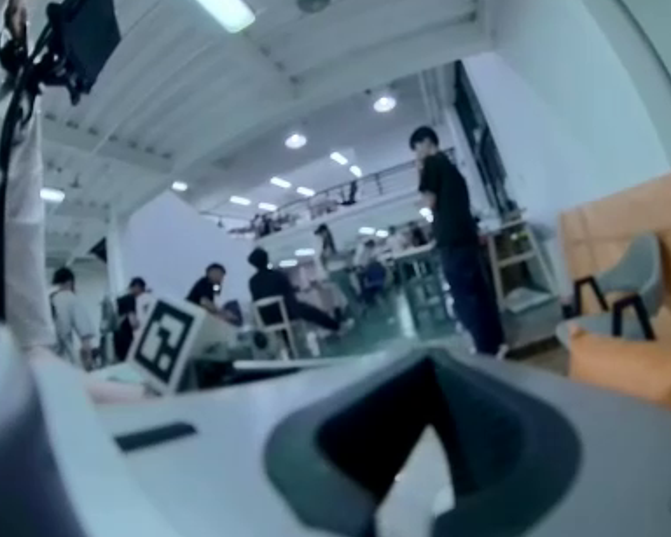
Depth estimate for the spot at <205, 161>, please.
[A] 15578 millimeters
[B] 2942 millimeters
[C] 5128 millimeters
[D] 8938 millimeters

B

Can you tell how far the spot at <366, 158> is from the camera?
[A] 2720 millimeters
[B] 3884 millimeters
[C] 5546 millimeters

C

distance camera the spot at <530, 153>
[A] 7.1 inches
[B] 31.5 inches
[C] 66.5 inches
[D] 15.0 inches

C

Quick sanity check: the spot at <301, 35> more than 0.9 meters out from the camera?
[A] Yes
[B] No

A

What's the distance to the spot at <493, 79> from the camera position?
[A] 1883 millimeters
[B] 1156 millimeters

A

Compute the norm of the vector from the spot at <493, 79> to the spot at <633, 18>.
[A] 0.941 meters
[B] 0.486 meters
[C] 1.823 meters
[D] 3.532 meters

C

